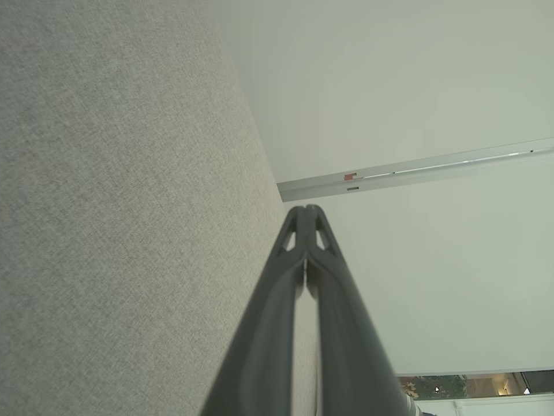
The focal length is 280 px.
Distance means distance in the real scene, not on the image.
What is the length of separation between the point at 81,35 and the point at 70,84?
36 mm

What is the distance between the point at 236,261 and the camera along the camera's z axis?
315 mm

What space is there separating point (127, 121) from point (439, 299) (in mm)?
1075

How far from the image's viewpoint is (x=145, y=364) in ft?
0.642

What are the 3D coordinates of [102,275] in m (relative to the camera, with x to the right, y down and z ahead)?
(-0.104, 0.040, 0.174)

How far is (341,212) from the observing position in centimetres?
86.0

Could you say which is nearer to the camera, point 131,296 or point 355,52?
point 131,296

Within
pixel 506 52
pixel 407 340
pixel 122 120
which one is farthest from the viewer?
pixel 407 340

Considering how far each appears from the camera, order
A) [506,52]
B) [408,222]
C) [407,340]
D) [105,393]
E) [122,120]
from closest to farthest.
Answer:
[105,393] → [122,120] → [506,52] → [408,222] → [407,340]

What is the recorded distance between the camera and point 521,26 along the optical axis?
52.8 cm

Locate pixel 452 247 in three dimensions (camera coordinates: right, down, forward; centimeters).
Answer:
(54.4, 12.3, 83.9)

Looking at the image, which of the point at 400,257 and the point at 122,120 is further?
the point at 400,257

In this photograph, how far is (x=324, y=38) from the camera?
24.43 inches

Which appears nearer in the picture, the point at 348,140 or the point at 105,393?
the point at 105,393

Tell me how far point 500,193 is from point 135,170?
880 mm

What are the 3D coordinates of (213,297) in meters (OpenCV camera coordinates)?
(-0.059, 0.083, 0.269)

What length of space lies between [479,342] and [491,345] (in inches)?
1.83

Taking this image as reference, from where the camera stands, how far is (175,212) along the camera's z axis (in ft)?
0.766

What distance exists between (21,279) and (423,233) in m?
0.904

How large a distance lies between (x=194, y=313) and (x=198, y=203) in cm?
9.5

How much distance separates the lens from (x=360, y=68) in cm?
63.9

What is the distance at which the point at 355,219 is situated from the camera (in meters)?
0.863

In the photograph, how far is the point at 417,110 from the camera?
66.1cm
